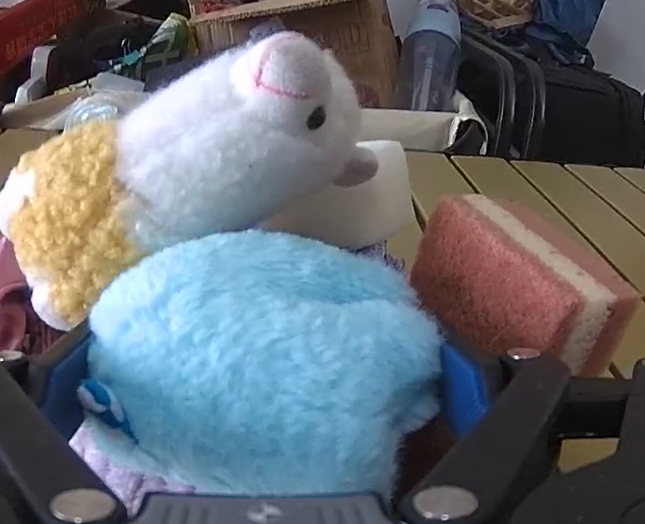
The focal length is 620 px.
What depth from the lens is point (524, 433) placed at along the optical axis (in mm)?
81

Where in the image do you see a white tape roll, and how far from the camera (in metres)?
[371, 199], 0.215 metres

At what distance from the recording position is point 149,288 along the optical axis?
120 millimetres

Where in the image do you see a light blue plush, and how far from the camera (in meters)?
(263, 349), 0.112 meters

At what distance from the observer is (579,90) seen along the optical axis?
76.0 cm

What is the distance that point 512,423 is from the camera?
83 millimetres

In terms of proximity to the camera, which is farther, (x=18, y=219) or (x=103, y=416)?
(x=18, y=219)

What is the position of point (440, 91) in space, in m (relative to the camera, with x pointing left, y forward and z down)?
(-0.136, 0.676, -0.189)

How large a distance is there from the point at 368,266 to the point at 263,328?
3.8 cm

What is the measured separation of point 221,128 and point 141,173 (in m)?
0.025

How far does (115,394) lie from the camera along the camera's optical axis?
0.375 feet

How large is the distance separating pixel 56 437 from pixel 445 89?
66.5cm

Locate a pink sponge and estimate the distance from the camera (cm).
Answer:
(512, 282), 16.3 cm

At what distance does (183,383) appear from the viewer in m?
0.111

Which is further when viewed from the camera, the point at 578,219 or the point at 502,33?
the point at 502,33

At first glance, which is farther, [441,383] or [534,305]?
[534,305]

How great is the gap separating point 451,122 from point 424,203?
192mm

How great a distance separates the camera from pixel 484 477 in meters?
0.071

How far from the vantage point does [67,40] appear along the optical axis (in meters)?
0.715

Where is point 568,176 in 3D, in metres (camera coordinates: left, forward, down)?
(-0.231, 0.545, -0.074)
